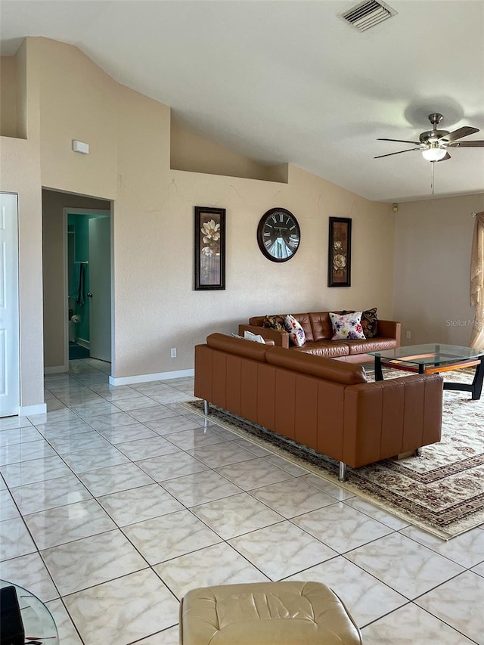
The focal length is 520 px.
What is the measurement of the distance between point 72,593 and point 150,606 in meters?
0.37

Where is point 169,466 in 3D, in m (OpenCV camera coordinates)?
(-0.52, 1.03, 3.73)

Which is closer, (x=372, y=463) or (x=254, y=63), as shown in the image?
(x=372, y=463)

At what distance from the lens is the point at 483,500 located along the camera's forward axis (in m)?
3.22

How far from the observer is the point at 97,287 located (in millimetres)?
7762

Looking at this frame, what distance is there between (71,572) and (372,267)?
7.14 meters

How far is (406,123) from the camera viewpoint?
5363 mm

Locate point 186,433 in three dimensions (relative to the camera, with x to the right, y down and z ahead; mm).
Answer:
(-477, 955, 4445)

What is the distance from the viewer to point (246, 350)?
4.41 meters

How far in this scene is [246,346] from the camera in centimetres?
443

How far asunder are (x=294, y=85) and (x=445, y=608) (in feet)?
14.9

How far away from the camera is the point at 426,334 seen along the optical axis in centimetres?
840

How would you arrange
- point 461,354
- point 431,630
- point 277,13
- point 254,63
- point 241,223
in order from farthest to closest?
point 241,223, point 461,354, point 254,63, point 277,13, point 431,630

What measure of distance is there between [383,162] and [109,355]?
15.3ft

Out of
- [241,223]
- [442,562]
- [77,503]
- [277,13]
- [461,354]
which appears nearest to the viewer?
[442,562]

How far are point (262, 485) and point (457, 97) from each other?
380 centimetres

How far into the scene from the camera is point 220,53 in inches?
186

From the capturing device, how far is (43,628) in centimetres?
160

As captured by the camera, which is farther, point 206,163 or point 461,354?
point 206,163

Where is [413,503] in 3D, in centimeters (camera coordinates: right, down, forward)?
(105, 110, 316)

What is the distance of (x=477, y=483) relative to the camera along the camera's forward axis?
3486mm

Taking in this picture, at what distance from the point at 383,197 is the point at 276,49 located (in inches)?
163

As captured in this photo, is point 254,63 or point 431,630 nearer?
point 431,630
